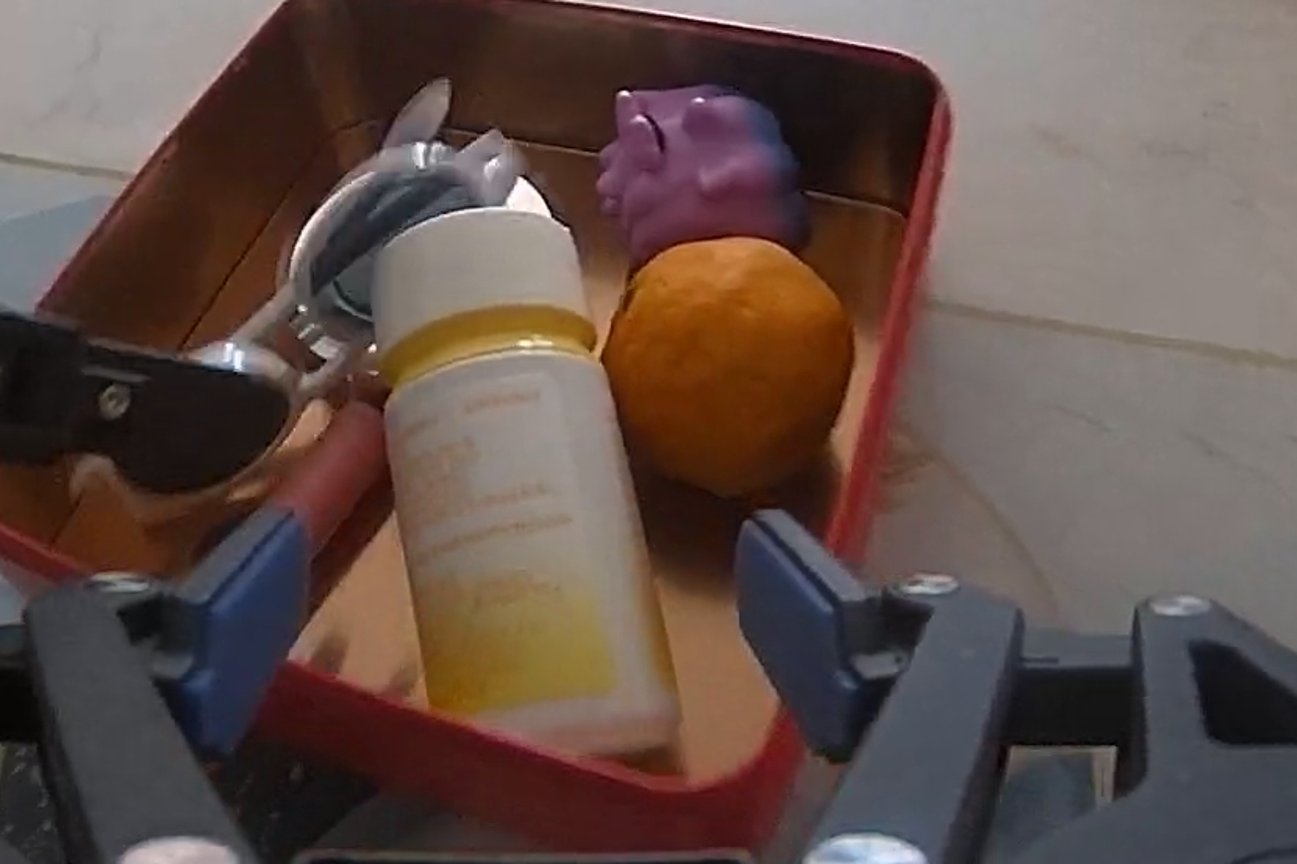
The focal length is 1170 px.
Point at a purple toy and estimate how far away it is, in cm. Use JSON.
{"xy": [702, 175], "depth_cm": 26.1}
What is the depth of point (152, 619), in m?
0.10
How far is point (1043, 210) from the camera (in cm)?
30.9
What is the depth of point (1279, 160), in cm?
30.8
